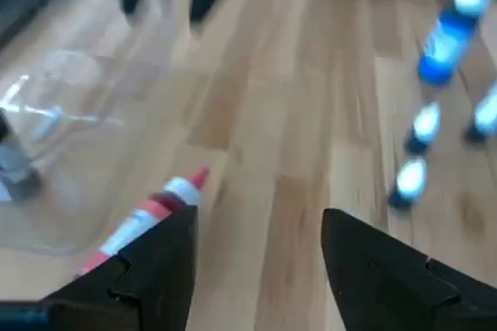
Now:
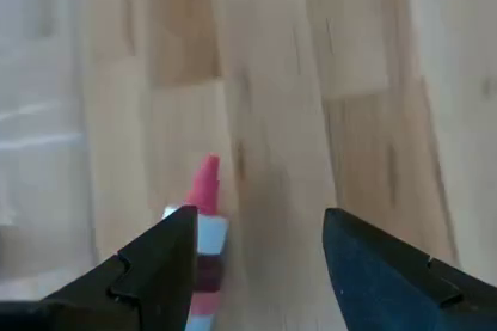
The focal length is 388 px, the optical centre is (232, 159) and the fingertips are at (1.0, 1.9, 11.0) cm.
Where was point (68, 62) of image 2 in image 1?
[144, 115]
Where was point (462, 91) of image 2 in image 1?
[346, 192]
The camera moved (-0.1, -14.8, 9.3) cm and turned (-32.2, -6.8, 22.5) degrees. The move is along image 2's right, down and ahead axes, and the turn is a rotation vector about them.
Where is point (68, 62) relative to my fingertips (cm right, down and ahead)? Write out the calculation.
In image 1: (144, 115)
Lens distortion: small
With the camera's turn undone = (144, 115) rotated by (32.2, 6.8, -22.5) degrees = (116, -98)
Parallax in y = -98 − 62 = -160 px
Pixels from centre = -98 − 159 = -257 px
Depth = (focal length × move down − pixels from centre × move ahead) ÷ parallax = (388 × (-14.8) − (-257) × 9.3) ÷ (-160) = (-5742.4 − (-2390.1)) ÷ (-160) = -3352.3 ÷ (-160) = 21.0 cm
Right of the camera = (x − centre x) × depth ÷ focal length = (68 − 232) × 21.0 ÷ 388 = -8.9 cm
Down from the camera = (y − centre y) × depth ÷ focal length = (62 − 159) × 21.0 ÷ 388 = -5.2 cm
From the fingertips = (right, down, depth) − fingertips = (-8.9, -5.2, 21.0) − (1.0, 1.9, 11.0) = (-9.9, -7.1, 10.0) cm
Is that point where the fingertips would close? no
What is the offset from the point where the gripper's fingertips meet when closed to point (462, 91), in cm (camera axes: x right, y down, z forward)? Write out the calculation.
In image 1: (346, 192)
Lens distortion: small
With the camera's turn undone = (346, 192) rotated by (32.2, 6.8, -22.5) degrees = (377, -111)
Parallax in y = -111 − 91 = -202 px
Pixels from centre = -111 − 159 = -270 px
Depth = (focal length × move down − pixels from centre × move ahead) ÷ parallax = (388 × (-14.8) − (-270) × 9.3) ÷ (-202) = (-5742.4 − (-2511)) ÷ (-202) = -3231.4 ÷ (-202) = 16.0 cm
Right of the camera ≈ 9.6 cm
Down from the camera ≈ -2.9 cm
From the fingertips = (right, down, depth) − fingertips = (9.6, -2.9, 16.0) − (1.0, 1.9, 11.0) = (8.6, -4.8, 5.0) cm
Is that point where the fingertips would close? no
